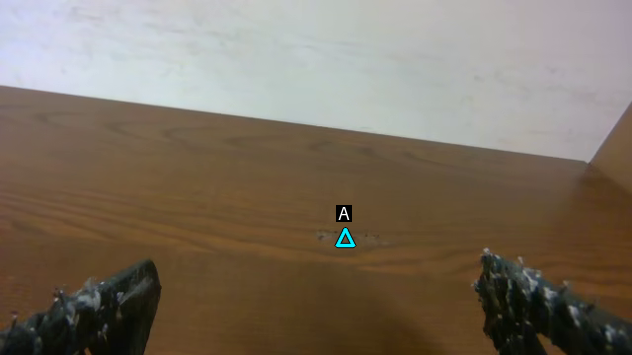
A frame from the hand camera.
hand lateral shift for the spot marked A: right: 0.034m
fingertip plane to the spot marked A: 0.220m
